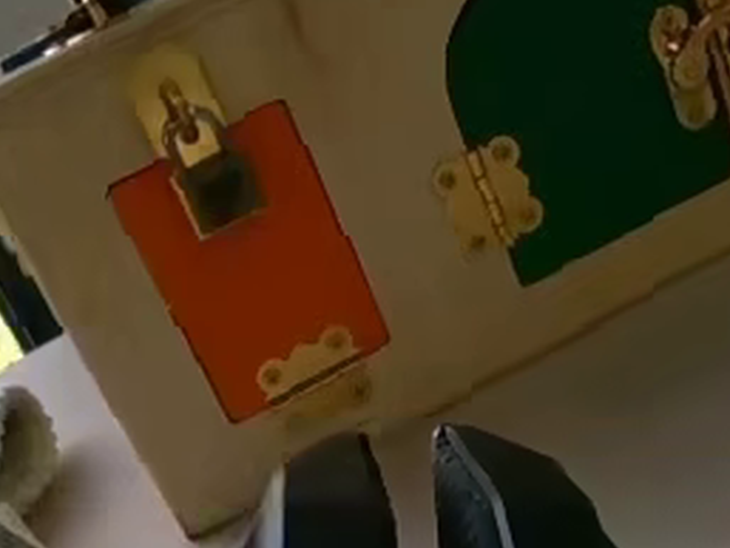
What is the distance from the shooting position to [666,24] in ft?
0.940

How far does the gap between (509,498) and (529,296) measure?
0.687 ft

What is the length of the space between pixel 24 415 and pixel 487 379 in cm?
13.6

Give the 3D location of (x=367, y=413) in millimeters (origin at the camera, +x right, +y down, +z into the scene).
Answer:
(1, 34, 274)

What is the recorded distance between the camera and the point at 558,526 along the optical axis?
75 mm

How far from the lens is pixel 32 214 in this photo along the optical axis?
0.236 metres

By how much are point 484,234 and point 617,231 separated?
0.038m

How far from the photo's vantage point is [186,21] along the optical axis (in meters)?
0.243

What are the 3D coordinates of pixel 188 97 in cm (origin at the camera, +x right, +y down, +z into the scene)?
(-3.8, -3.7, 24.5)

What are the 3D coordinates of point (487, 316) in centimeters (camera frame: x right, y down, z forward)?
(3.0, 1.1, 28.2)

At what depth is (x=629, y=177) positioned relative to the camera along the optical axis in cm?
29.0

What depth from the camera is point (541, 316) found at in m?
0.288

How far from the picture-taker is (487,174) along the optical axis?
275mm

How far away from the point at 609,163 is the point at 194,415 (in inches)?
4.73

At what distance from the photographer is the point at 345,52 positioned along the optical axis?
10.10 inches

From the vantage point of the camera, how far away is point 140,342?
250 mm
